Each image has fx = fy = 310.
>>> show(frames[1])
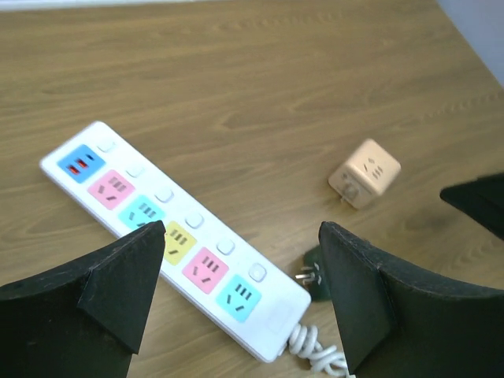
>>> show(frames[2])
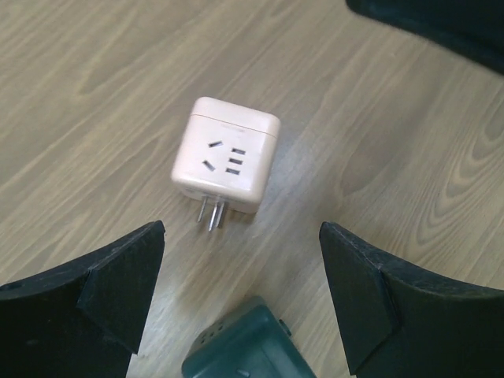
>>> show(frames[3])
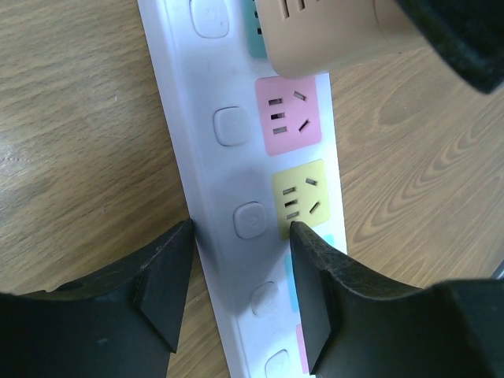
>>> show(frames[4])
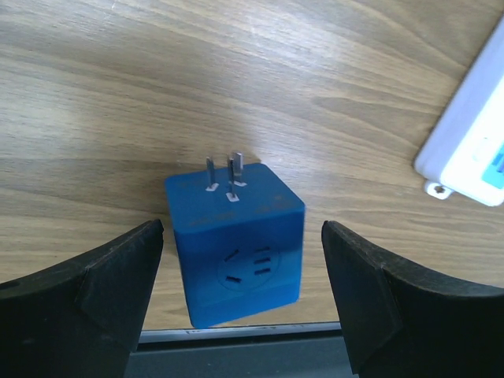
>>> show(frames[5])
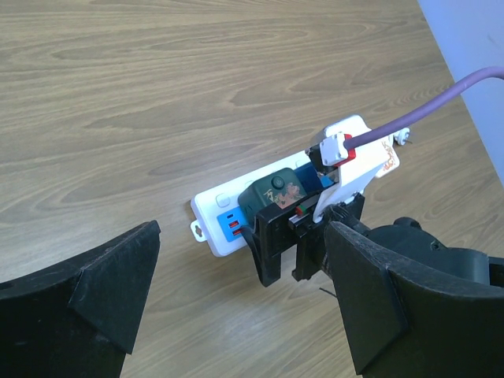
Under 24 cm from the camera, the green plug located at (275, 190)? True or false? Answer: False.
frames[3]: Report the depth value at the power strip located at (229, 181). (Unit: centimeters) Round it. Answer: 13 cm.
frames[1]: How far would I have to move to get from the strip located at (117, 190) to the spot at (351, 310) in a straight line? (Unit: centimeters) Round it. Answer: 27 cm.
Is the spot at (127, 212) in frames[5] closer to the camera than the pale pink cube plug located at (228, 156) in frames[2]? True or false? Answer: False.
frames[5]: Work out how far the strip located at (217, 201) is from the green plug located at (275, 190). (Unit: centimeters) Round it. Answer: 8 cm.
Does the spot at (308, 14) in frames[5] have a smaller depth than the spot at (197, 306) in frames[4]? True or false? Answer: False.
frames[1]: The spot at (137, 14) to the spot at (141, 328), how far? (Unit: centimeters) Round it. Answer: 47 cm.
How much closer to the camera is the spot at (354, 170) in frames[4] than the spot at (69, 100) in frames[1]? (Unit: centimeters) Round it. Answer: 16 cm.
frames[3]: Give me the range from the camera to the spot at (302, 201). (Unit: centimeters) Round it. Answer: 15 cm.
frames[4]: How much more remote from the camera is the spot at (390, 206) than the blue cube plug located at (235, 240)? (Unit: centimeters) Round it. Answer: 11 cm.
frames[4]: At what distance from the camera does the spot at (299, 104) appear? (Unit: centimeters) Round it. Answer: 18 cm.
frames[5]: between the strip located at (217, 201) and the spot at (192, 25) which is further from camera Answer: The spot at (192, 25).
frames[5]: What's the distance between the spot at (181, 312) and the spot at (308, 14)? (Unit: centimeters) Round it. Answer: 53 cm.
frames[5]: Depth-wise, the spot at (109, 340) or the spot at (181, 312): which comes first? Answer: The spot at (109, 340).
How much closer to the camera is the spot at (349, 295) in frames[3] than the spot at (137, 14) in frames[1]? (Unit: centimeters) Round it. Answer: 38 cm.
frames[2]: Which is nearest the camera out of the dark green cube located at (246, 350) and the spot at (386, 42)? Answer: The dark green cube located at (246, 350).
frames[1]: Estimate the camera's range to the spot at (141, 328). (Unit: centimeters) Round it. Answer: 12 cm.
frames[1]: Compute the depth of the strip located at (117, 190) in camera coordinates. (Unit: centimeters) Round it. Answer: 31 cm.
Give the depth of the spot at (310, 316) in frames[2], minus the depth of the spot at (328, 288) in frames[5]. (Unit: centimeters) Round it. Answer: -21 cm.
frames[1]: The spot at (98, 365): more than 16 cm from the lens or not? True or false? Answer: False.
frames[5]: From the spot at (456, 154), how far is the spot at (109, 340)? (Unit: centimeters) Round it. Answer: 70 cm.
